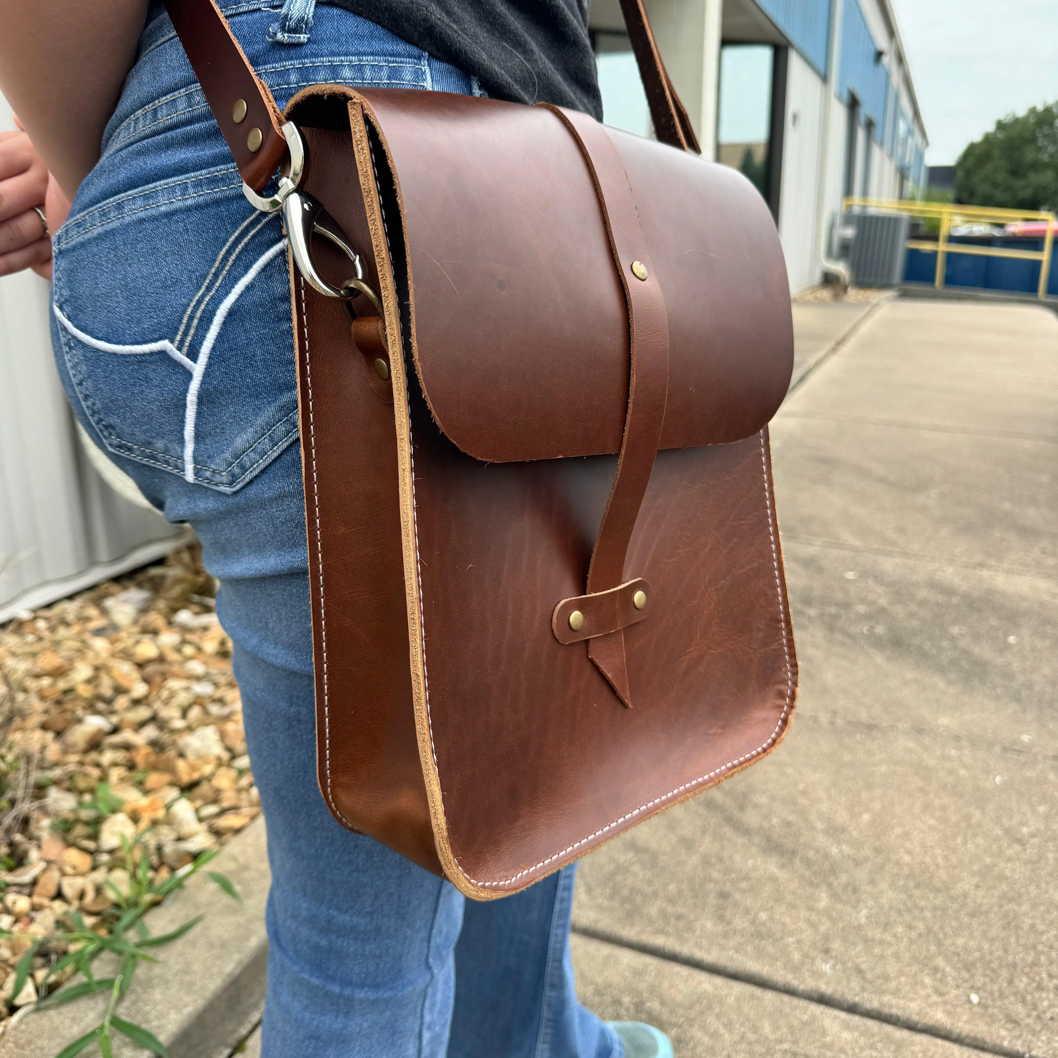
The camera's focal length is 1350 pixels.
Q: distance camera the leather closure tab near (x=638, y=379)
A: The distance between the lens and the leather closure tab near (x=638, y=379) is 43.6 cm.
